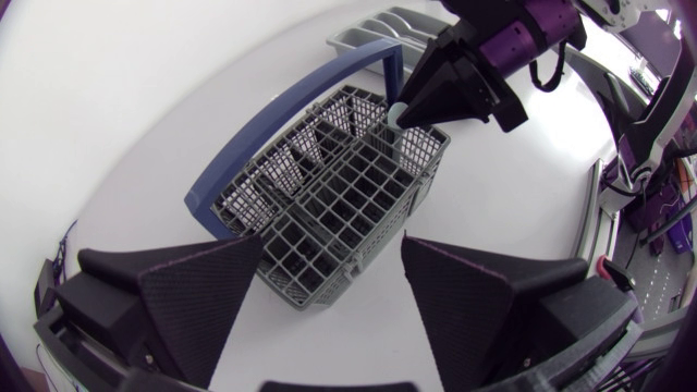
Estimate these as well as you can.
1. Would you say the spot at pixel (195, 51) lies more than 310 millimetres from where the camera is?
yes
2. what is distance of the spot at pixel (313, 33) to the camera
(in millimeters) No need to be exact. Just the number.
629
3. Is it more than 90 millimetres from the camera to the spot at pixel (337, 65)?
yes
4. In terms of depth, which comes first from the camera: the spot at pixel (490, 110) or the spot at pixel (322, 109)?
spot at pixel (490, 110)
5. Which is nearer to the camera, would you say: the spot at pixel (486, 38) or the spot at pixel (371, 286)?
spot at pixel (486, 38)
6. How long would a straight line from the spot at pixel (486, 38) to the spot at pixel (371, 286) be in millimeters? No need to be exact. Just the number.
285
